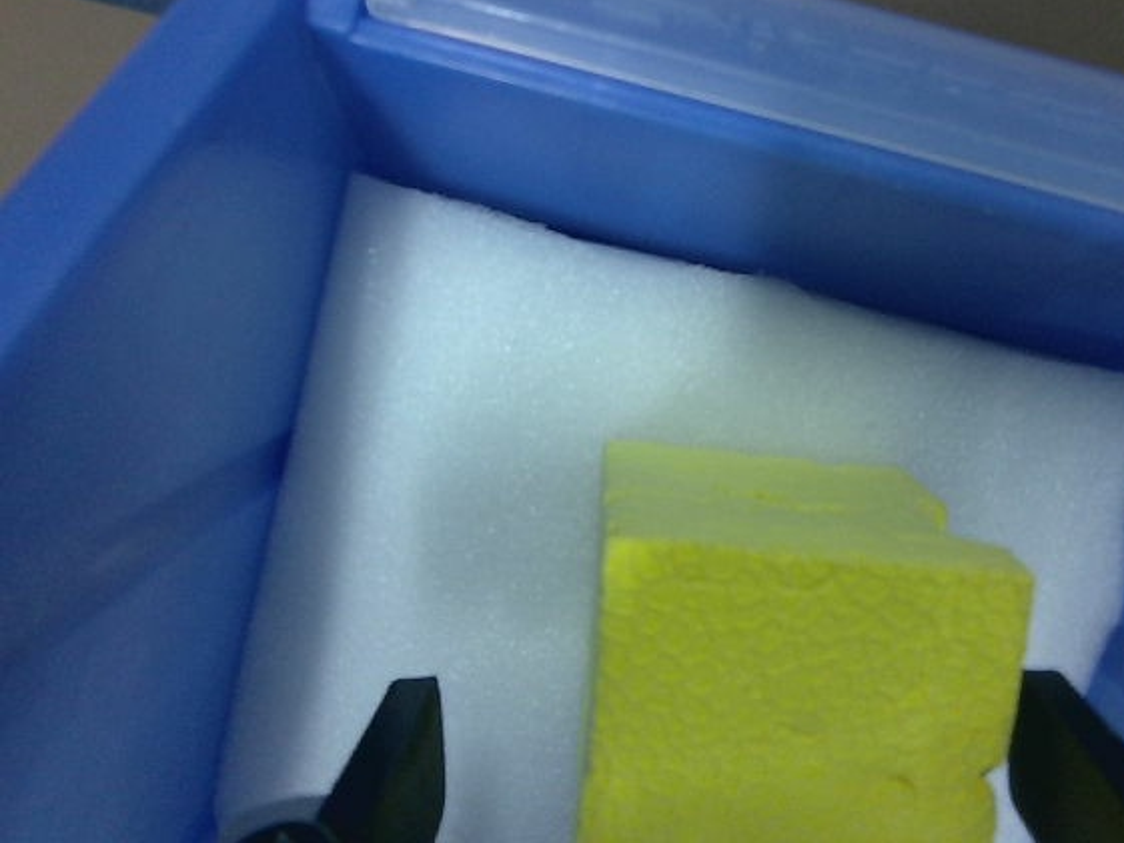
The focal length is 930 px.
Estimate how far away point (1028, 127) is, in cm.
15.4
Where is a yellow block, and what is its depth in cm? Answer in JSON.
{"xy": [808, 667], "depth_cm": 12.5}
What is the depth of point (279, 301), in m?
0.157
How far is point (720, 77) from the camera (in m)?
0.145
